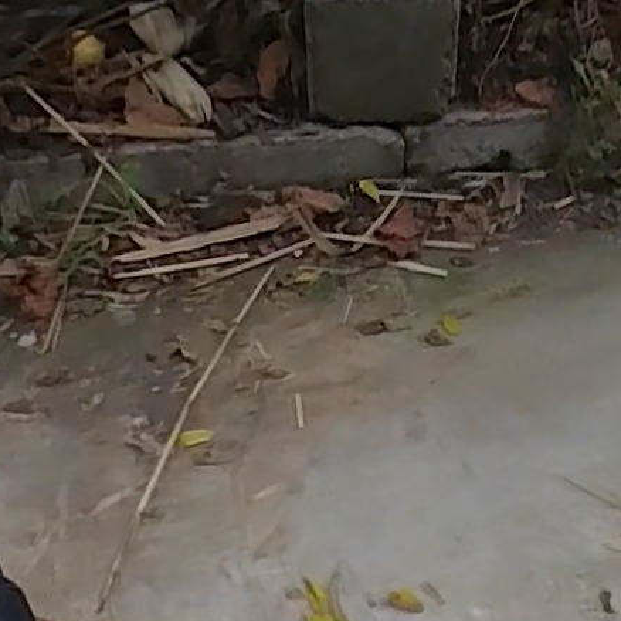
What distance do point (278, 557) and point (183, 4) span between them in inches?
35.20

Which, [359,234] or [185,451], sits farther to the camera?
[359,234]

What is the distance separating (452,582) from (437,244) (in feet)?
1.775

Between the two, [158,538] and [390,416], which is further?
[390,416]

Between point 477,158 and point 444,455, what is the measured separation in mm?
565

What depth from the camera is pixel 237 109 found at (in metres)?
1.281

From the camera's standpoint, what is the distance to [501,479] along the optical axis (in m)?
0.880

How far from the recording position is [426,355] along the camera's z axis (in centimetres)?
103.1

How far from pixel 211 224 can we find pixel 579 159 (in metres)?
0.563

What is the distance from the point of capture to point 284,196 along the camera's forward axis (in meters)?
1.247

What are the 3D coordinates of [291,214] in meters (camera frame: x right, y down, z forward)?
(-0.027, -0.138, 1.223)

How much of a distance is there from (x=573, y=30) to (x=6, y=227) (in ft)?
2.954

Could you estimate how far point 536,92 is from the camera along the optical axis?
128.8 cm

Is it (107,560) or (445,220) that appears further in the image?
(445,220)

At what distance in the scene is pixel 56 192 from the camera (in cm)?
124.8

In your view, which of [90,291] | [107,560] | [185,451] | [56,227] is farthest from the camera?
[56,227]

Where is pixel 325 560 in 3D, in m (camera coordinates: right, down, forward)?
(0.015, 0.244, 0.811)

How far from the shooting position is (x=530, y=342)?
41.20 inches

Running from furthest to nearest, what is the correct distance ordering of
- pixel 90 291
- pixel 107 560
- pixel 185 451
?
pixel 90 291, pixel 185 451, pixel 107 560

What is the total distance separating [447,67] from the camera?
1265mm

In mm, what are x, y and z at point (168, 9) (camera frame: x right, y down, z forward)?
(-217, -461, 1317)

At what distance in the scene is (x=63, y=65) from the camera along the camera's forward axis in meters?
1.323

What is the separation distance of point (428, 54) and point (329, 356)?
468mm
